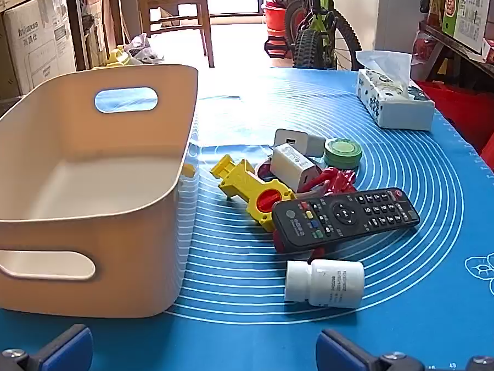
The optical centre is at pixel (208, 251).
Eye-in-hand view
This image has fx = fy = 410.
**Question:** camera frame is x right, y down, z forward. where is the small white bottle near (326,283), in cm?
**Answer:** [9.0, 3.6, 30.0]

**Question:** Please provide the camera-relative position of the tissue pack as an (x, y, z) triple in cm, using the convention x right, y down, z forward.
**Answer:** [26.9, -18.1, 53.0]

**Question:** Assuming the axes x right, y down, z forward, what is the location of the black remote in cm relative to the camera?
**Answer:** [8.6, -1.0, 34.2]

